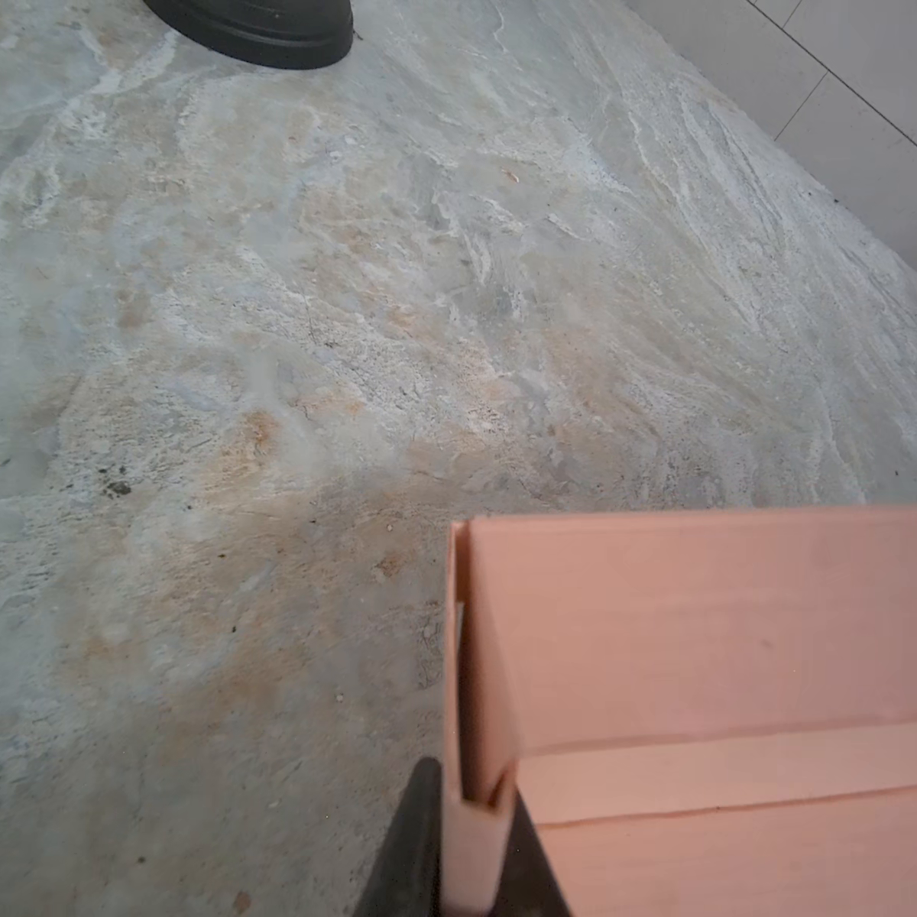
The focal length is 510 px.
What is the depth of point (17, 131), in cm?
20.3
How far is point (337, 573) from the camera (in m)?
0.163
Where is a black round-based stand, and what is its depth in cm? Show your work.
Pixel: (277, 33)
Edge pixels: (183, 34), (352, 34)
Span in the image = 352 − 183 = 169 px
True span ≈ 9.1 cm
Depth = focal length × true span ÷ span in the image = 510 × 9.1 ÷ 169 = 27.5 cm
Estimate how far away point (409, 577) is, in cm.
17.0
